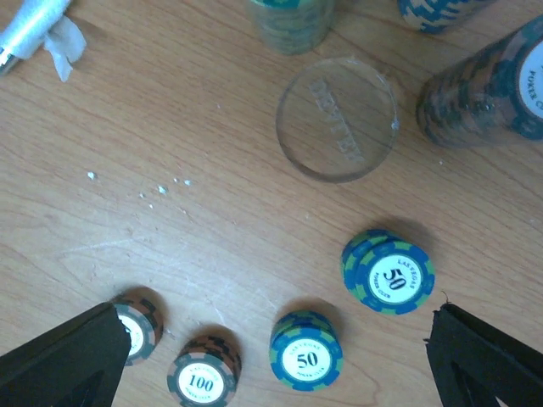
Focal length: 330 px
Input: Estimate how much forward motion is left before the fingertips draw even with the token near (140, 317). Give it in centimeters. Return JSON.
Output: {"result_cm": 6.9}
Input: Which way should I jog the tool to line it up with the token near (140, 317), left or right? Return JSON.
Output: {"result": "left"}
